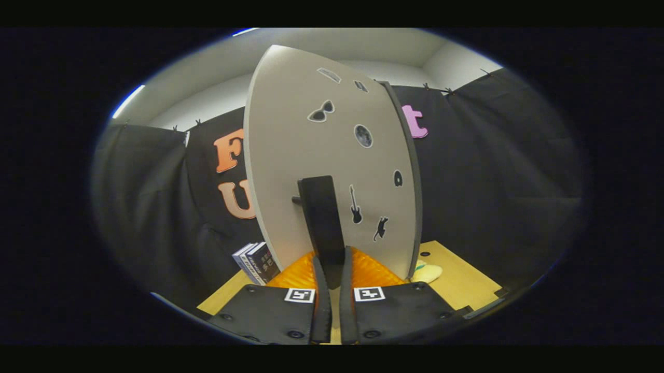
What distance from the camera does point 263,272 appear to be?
0.61m

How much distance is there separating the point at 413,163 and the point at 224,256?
1327mm

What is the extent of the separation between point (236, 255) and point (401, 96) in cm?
141.9

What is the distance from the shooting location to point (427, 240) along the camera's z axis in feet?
3.32

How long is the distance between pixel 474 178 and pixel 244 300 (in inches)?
52.40

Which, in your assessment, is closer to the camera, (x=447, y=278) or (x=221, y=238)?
(x=447, y=278)

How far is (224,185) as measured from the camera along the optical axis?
0.96 metres

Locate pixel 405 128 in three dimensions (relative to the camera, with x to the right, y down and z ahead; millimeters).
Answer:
(170, -181, 359)

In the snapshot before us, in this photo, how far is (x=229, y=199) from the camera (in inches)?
38.18

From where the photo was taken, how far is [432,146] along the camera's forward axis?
92.9 centimetres

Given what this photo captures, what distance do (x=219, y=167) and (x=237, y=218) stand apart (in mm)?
426

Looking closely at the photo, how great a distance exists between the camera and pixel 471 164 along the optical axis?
891 mm

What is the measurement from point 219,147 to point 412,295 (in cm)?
130.3

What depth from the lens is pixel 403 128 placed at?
0.36 metres

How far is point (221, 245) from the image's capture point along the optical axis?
0.99 m

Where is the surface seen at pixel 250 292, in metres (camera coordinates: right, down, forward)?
(-0.047, 0.063, 0.068)

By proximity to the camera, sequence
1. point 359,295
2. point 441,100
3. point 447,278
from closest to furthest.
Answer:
point 359,295
point 447,278
point 441,100

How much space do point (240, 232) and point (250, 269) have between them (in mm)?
490

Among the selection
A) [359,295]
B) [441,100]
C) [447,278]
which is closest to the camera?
[359,295]

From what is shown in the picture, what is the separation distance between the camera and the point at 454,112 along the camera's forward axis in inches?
34.61

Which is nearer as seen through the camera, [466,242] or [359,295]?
[359,295]

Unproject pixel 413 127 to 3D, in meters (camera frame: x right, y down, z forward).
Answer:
(0.499, -0.482, 0.930)

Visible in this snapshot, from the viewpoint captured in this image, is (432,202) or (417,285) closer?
(417,285)
